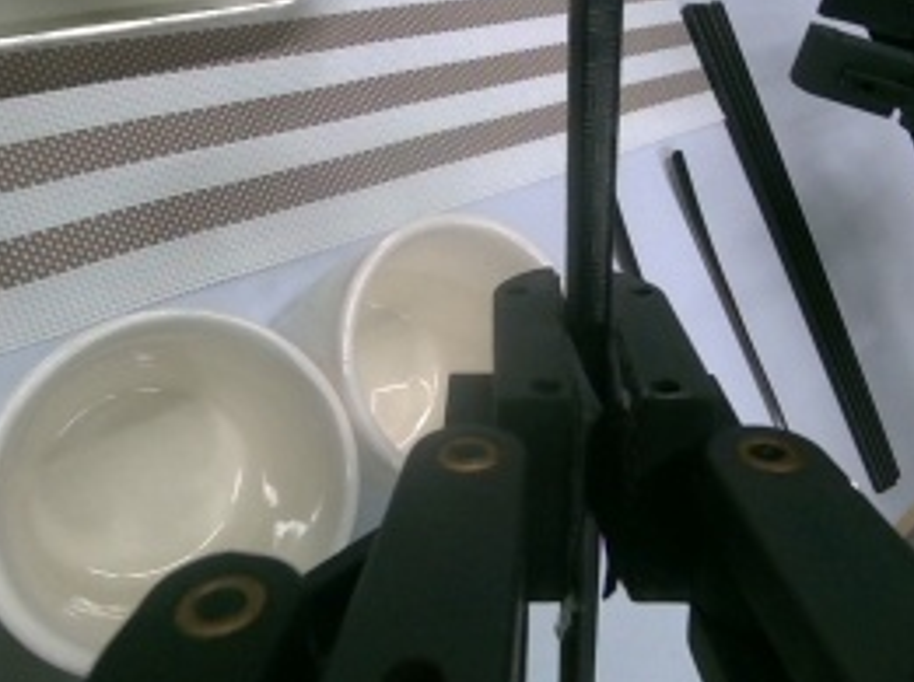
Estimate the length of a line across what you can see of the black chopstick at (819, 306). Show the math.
True span ≈ 23.8 cm
Opposite edges: (700, 4), (890, 485)
Span in the image = √((890 - 700)² + (485 - 4)²) = 517 px
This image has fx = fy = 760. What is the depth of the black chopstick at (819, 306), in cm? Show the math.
Depth = focal length × true span / span in the image = 760 × 23.8 / 517 = 35.0 cm
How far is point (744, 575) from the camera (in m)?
0.064
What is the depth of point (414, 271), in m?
0.197
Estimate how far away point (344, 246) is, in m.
0.229
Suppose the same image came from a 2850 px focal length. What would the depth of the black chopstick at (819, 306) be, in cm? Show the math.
Depth = focal length × true span / span in the image = 2850 × 23.8 / 517 = 131.2 cm
